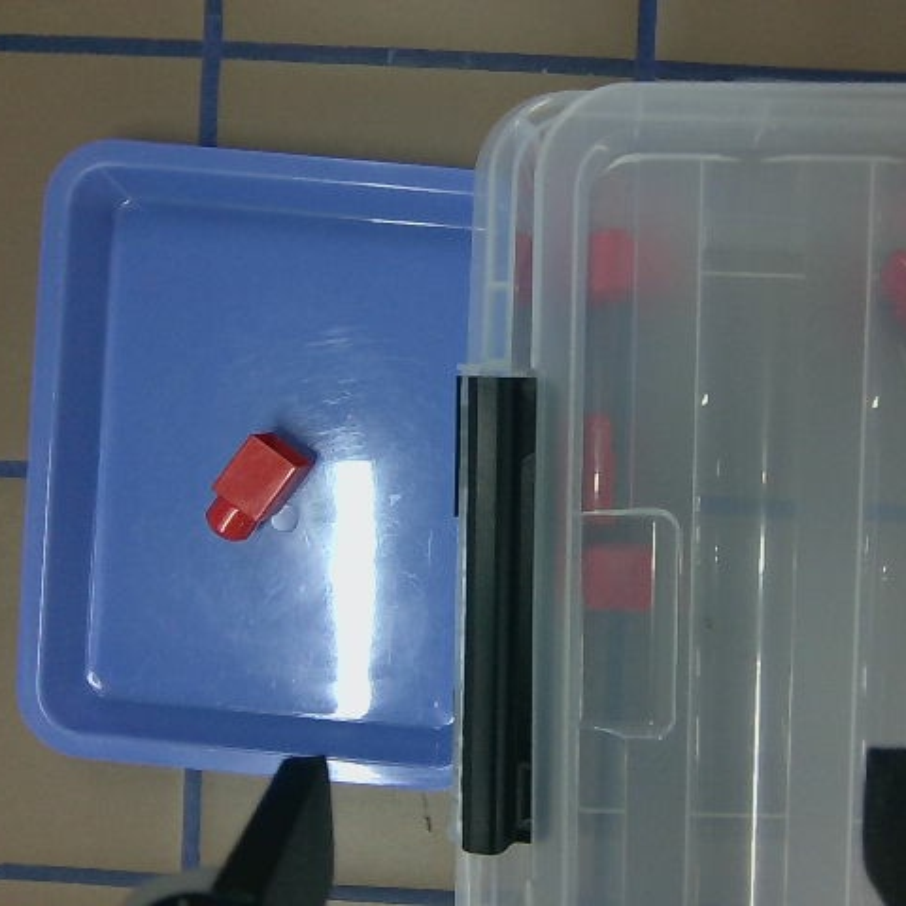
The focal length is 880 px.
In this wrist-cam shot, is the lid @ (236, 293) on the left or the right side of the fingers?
left
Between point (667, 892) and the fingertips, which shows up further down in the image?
point (667, 892)
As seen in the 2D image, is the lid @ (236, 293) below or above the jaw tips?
above
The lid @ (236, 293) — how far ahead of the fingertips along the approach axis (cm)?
33.2 centimeters
